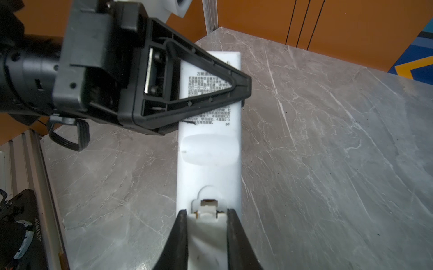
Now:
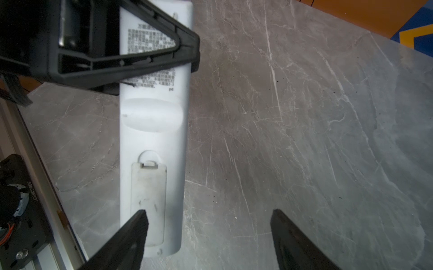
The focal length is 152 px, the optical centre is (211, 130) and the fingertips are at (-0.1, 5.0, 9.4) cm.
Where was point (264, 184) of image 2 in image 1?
[286, 218]
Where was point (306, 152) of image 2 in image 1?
[327, 182]
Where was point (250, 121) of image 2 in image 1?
[263, 150]
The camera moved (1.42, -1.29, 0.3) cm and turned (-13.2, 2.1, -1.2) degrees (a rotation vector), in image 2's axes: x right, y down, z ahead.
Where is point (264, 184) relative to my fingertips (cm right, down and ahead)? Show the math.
Same point in image 1: (286, 218)
Lens distortion: small
Corrected for the turn = (286, 218) rotated by (13.2, -2.1, 1.2) degrees = (271, 176)
Disparity in y = 176 − 184 = -8 px, too small to triangulate
Depth by eye ≈ 25.2 cm
Right of the camera ≈ 8.8 cm
Down from the camera ≈ 8.3 cm
From the fingertips = (right, down, depth) − fingertips = (8.8, 8.3, 25.2) − (-0.1, 5.0, 9.4) = (8.9, 3.3, 15.8) cm
Would the fingertips close on that exact spot? no
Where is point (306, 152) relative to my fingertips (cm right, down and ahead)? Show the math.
Same point in image 1: (327, 182)
Lens distortion: small
Corrected for the turn = (327, 182) rotated by (13.2, -2.1, 1.2) degrees = (312, 146)
Disparity in x = 312 − 306 = 6 px, too small to triangulate
Depth by eye ≈ 26.4 cm
Right of the camera ≈ 16.6 cm
Down from the camera ≈ 3.6 cm
From the fingertips = (right, down, depth) − fingertips = (16.6, 3.6, 26.4) − (-0.1, 5.0, 9.4) = (16.7, -1.4, 17.0) cm
Would the fingertips close on that exact spot? no
